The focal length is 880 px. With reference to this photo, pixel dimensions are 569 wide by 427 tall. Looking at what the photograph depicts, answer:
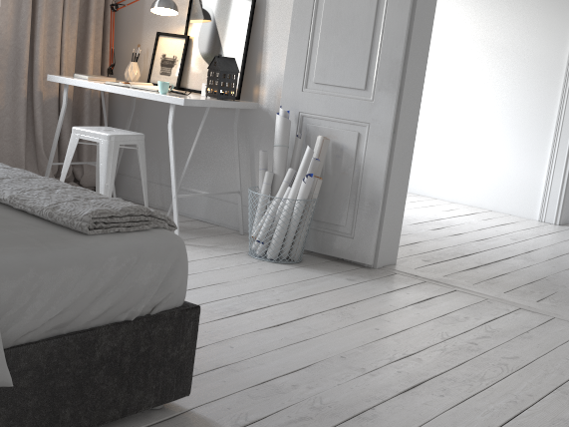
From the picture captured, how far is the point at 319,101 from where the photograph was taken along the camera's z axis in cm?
479

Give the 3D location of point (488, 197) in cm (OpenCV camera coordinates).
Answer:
(175, -14, 759)

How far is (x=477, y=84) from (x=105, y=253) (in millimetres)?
5859

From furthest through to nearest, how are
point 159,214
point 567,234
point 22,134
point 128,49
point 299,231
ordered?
point 567,234
point 128,49
point 22,134
point 299,231
point 159,214

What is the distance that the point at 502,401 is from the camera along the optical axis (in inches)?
119

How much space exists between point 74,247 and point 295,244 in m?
2.55

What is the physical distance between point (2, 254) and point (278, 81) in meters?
3.23

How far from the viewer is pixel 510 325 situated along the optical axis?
401 cm

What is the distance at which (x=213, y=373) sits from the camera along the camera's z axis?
9.62 ft

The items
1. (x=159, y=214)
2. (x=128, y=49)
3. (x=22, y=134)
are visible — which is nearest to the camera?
(x=159, y=214)

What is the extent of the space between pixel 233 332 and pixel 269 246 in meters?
1.25

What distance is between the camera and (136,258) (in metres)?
2.34

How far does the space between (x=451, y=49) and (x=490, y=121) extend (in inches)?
28.6

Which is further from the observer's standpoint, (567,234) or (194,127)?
(567,234)

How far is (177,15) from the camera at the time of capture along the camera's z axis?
549cm

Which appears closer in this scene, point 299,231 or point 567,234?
point 299,231

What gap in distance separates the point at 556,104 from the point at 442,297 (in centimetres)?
345

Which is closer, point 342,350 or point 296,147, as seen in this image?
point 342,350

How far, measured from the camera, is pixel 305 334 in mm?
3493

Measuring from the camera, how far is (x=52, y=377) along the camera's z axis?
2.16 m

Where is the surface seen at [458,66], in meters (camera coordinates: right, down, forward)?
(1.51, -1.27, 7.67)

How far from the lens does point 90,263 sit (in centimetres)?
221

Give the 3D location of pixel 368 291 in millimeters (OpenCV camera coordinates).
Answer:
(405, 378, 4276)
